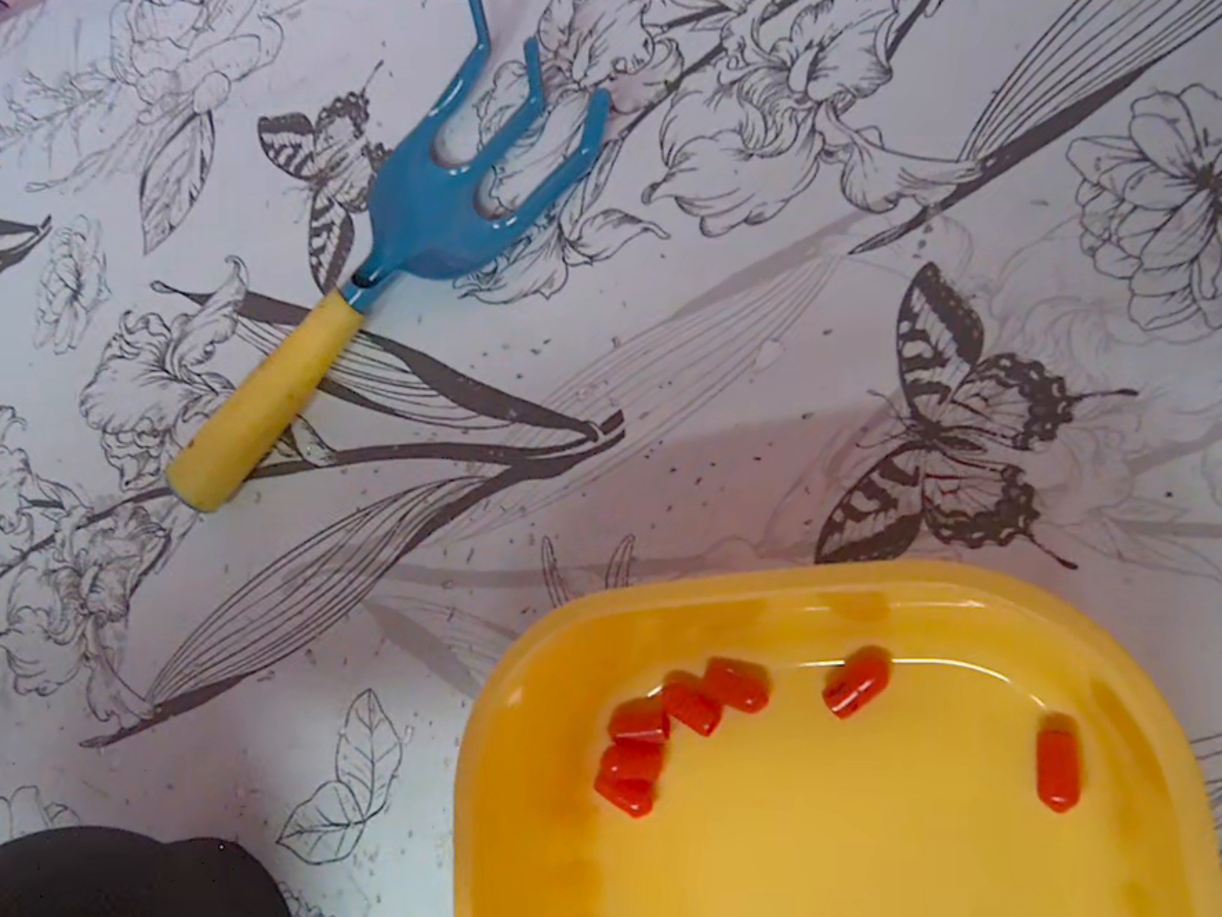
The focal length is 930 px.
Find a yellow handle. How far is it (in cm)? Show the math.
Location: (235, 438)
Edge pixels: (185, 499), (350, 306)
Apparent size = √((350 − 185)² + (499 − 306)²) = 254 px
Actual size ≈ 9.7 cm
Distance from the camera = focal length × actual size ÷ apparent size = 930 × 9.7 ÷ 254 = 35.5 cm
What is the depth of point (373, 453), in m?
0.360
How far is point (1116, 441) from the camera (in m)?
0.247
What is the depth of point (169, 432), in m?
0.413
